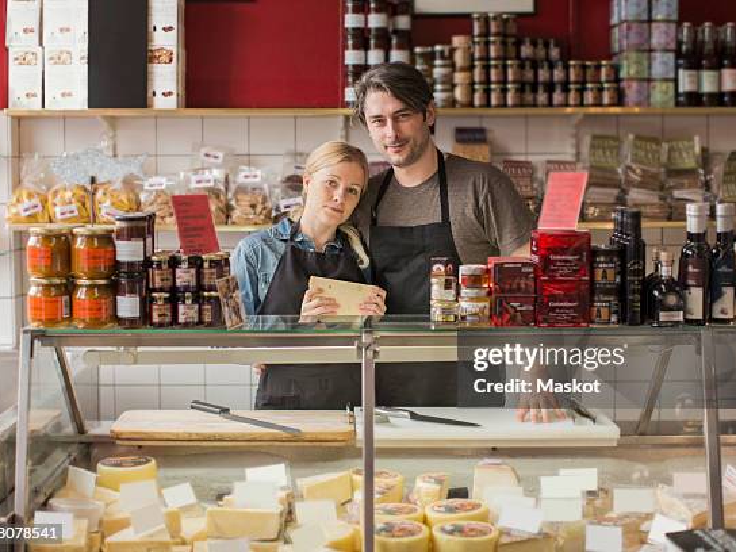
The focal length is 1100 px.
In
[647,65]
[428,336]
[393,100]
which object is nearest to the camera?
[428,336]

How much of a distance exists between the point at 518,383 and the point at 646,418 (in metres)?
0.35

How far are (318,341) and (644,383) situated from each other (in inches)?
29.2

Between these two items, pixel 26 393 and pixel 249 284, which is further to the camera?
pixel 249 284

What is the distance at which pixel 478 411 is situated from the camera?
8.32 ft

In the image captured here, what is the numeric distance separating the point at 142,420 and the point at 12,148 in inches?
112

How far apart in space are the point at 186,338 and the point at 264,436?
348mm

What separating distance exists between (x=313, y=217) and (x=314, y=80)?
2.16 meters

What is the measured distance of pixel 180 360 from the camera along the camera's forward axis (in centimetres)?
247

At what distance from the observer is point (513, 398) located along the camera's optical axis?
245 centimetres

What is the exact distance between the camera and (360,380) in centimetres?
251

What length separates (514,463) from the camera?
2.57 metres

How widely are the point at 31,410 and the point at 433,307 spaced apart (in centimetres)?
92

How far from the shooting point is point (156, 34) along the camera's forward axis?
4.96m

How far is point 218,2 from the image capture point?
517 centimetres

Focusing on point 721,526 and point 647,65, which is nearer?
point 721,526

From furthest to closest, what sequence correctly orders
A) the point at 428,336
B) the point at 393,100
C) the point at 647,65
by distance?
the point at 647,65 → the point at 393,100 → the point at 428,336

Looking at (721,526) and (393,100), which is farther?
(393,100)

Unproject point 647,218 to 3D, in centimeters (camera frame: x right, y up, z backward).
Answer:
(124, 26, -488)

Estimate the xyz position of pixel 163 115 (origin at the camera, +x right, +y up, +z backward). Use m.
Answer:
(-0.93, 0.73, -5.04)

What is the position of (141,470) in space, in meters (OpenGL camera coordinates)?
(-0.52, -0.45, -2.55)

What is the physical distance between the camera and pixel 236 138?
5.21 m

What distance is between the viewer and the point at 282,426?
8.55ft
